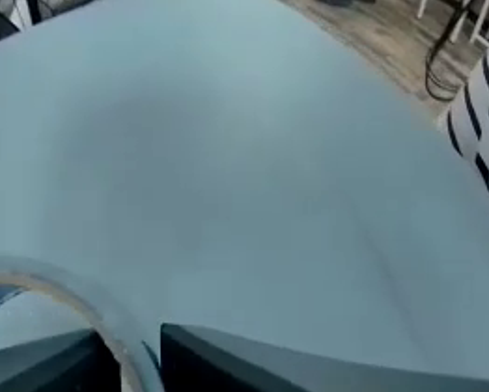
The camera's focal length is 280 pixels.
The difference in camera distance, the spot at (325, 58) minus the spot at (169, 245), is 0.106 m.
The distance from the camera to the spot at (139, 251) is 0.160 m.
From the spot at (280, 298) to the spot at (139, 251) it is 0.086 m.
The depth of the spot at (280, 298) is 0.156 m.
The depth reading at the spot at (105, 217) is 0.169 m.
